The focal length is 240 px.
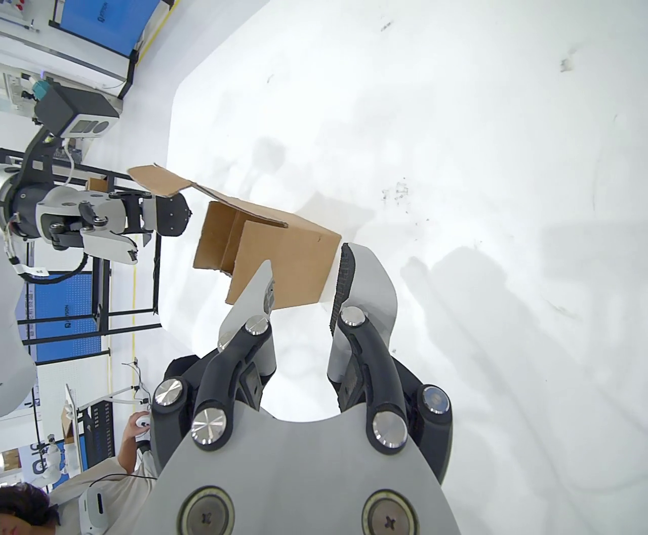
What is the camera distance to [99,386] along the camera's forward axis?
3379mm

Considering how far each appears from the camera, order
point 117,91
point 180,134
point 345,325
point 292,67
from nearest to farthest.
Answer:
point 345,325 → point 292,67 → point 180,134 → point 117,91

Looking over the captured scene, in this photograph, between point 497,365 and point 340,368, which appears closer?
point 340,368

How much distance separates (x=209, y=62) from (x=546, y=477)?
72.5 cm

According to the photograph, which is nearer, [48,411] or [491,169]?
[491,169]

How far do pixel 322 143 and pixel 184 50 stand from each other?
281.1 cm

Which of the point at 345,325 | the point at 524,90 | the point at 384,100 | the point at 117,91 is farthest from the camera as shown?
the point at 117,91

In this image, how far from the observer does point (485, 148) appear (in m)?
0.16

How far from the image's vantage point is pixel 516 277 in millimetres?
152

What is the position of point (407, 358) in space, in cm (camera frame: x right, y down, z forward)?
(8.6, 8.2, 20.3)

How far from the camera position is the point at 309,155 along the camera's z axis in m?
0.28

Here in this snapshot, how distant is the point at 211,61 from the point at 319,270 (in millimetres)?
498

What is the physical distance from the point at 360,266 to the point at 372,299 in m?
0.01

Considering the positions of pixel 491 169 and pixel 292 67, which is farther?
pixel 292 67

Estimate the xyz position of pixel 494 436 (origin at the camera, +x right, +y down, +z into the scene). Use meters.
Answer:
(0.134, 0.121, 0.157)

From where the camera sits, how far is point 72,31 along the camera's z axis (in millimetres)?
2343

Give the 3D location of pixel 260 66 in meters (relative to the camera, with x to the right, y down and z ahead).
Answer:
(-0.067, -0.295, 0.349)

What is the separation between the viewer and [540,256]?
5.62 inches

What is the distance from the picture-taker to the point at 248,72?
0.37 meters

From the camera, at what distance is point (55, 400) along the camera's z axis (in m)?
3.06

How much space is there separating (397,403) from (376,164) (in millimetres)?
213

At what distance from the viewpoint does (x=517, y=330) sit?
151 millimetres

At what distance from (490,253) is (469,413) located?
0.12 metres
